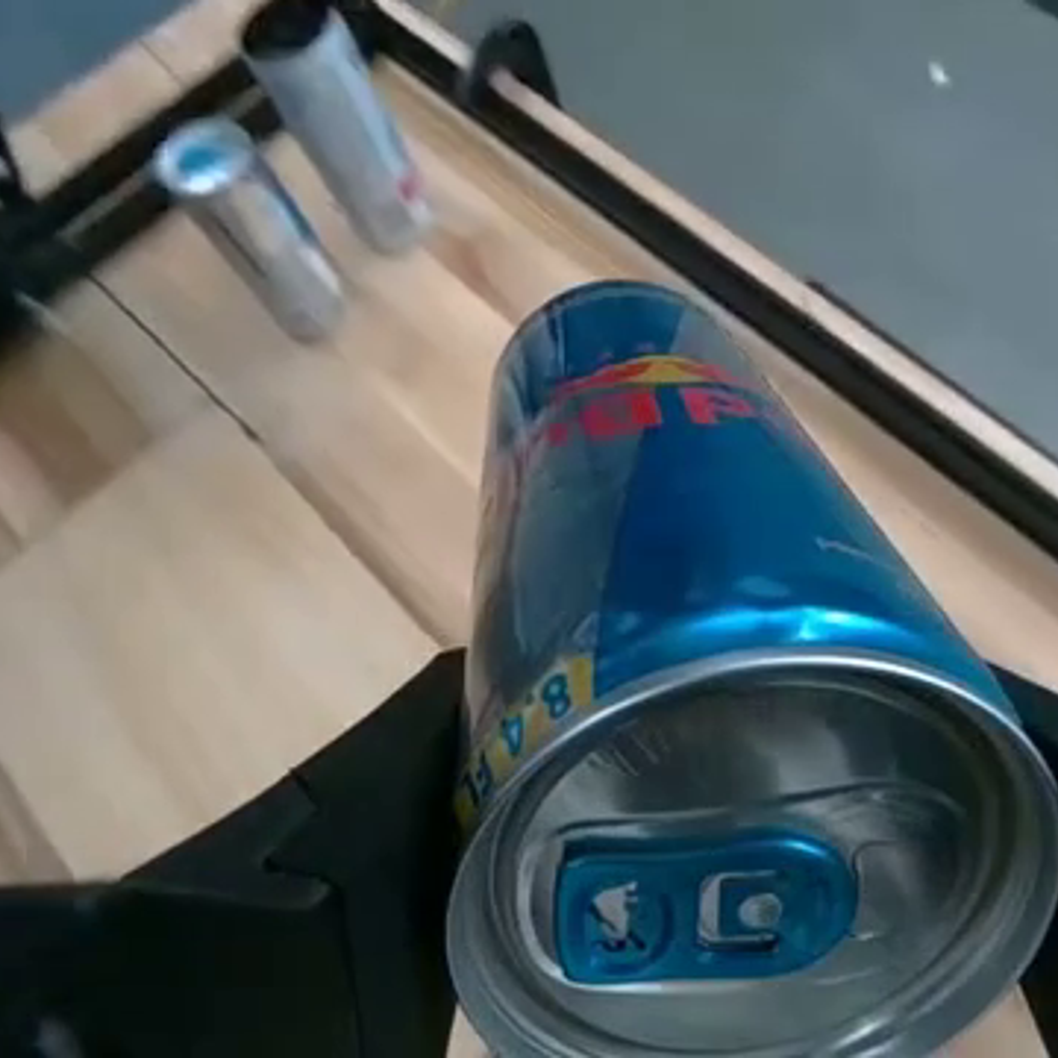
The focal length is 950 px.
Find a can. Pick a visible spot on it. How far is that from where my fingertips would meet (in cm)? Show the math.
Where the fingertips would meet: at (747, 692), depth ≈ 10.9 cm
Can: at (759, 880), depth ≈ 7.7 cm
Ahead = object depth - fingertip depth = 7.7 - 10.9 = -3.2 cm
Right of the fingertips ≈ -0.2 cm
Down from the fingertips ≈ 1.0 cm
Straight-line distance = √(ahead² + right² + down²) = √((-3.2)² + (-0.2)² + 1.0²) = 3.4 cm
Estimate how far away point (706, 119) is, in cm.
183.0
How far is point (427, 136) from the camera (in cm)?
68.0
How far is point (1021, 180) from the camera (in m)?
1.668
